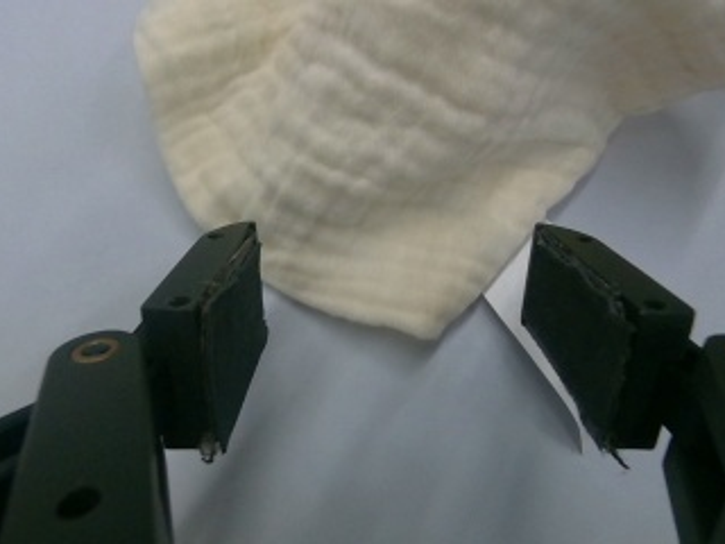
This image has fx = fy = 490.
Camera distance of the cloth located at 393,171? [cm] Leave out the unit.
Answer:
13.0
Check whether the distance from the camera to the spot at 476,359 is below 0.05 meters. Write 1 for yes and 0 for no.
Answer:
0
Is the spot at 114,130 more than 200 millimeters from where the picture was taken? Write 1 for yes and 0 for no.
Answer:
0
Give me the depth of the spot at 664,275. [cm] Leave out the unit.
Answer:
14.0
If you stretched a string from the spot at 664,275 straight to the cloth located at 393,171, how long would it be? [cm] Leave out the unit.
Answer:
8.4
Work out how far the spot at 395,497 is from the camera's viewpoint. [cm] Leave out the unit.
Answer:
11.5
